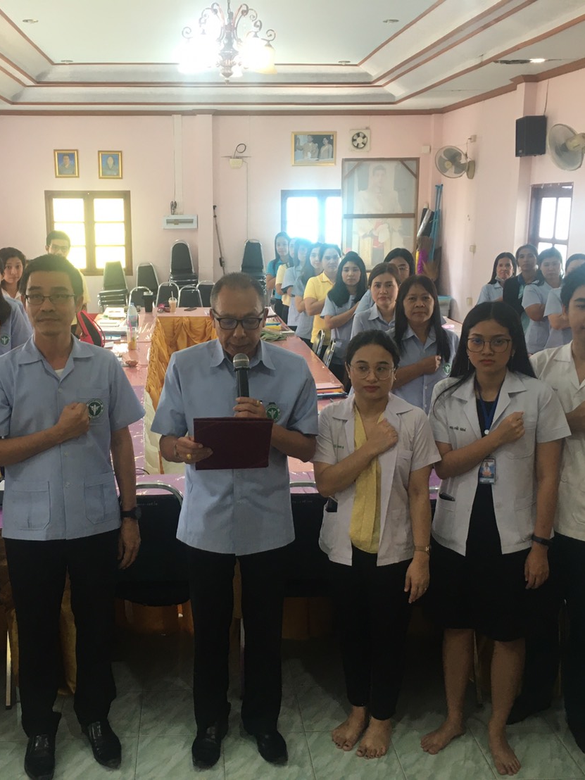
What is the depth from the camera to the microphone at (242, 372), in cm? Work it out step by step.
Edge pixels: (241, 353), (241, 397)
Actual size parallel to the image plane ≈ 13.0 cm
Size in pixels = 397 − 353 = 44 px
Focal length ≈ 760 px
Distance = focal length × actual size ÷ size in pixels = 760 × 13.0 ÷ 44 = 224.5 cm
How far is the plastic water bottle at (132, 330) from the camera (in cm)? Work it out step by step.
Edge pixels: (132, 303), (132, 351)
Actual size parallel to the image plane ≈ 38.2 cm
Size in pixels = 351 − 303 = 48 px
Distance = focal length × actual size ÷ size in pixels = 760 × 38.2 ÷ 48 = 604.8 cm
